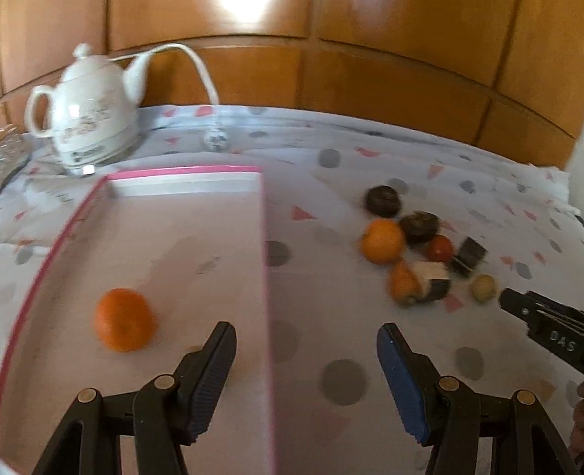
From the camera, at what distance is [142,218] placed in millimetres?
253

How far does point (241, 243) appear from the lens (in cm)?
23.7

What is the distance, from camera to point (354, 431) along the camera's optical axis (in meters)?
0.133

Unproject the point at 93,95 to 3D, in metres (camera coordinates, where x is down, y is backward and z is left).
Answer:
(-0.196, -0.275, 0.272)

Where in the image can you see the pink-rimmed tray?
(264, 263)

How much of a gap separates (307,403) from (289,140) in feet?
1.193

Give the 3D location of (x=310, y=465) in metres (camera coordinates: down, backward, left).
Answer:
(0.126, -0.117, -0.009)

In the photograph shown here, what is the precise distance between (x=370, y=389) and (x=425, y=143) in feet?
1.561

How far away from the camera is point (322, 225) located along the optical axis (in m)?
0.273

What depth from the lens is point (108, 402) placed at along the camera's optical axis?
61 mm

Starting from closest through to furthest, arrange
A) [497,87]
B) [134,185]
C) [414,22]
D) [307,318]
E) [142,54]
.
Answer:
[307,318] < [134,185] < [142,54] < [414,22] < [497,87]

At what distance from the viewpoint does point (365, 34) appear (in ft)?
1.233

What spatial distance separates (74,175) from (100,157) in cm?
5.7

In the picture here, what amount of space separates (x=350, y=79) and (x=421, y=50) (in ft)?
0.494

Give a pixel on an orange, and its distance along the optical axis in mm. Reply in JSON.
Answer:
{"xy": [124, 320], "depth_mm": 138}

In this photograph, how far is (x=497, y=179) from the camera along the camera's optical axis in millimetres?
377

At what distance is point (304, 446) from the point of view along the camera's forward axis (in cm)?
12.6

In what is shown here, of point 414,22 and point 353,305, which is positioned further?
point 414,22

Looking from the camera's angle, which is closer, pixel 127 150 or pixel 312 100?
pixel 127 150
